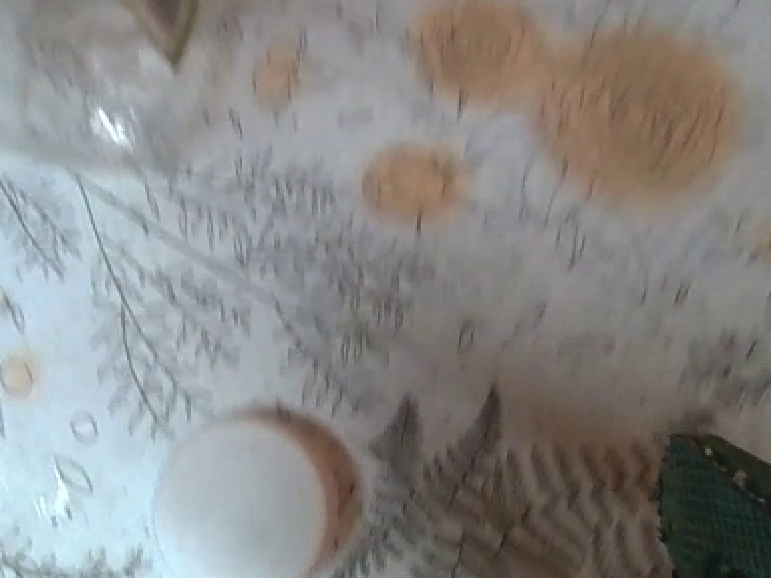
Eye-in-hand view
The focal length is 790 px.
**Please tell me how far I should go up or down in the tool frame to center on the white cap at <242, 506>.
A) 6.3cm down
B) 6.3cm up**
A) 6.3cm down

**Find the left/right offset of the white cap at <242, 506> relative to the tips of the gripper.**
1.6cm to the left

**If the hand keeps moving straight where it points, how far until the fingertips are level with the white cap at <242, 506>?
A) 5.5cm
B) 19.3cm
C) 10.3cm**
A) 5.5cm

